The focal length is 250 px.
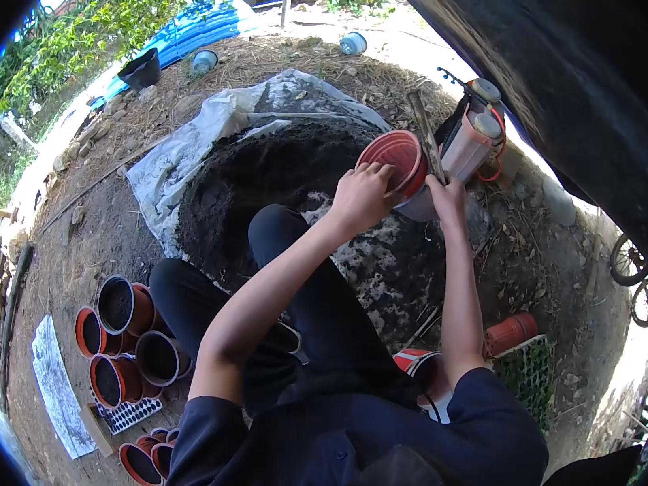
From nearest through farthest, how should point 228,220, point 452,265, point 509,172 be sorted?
point 452,265
point 228,220
point 509,172

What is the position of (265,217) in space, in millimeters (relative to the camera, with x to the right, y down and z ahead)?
(-108, -48, 455)

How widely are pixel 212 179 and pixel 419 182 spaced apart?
2.549ft

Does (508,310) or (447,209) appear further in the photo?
(508,310)

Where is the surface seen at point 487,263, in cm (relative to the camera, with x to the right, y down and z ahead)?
(77.7, 9.3, 100.0)

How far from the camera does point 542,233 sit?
0.995 m

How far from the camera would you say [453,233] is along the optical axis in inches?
15.83

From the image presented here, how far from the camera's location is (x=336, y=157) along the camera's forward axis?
1066 millimetres

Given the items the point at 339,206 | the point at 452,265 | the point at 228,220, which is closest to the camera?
the point at 339,206

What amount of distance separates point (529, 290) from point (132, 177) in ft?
7.209

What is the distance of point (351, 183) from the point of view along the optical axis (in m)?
0.387

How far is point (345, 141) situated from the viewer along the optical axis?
1.129 meters

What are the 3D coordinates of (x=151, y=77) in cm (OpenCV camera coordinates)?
(-131.0, -125.7, 122.9)

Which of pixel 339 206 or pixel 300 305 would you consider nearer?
pixel 339 206

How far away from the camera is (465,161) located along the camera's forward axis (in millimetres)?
821

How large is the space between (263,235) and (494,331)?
941 mm

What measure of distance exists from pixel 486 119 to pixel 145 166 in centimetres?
160.5

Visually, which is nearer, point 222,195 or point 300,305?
point 300,305

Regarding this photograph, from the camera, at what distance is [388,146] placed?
1.799 ft

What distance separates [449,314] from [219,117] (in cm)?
128.0

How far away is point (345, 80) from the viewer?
51.01 inches

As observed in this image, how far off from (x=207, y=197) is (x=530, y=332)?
144.2cm

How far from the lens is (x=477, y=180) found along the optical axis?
1.097 m
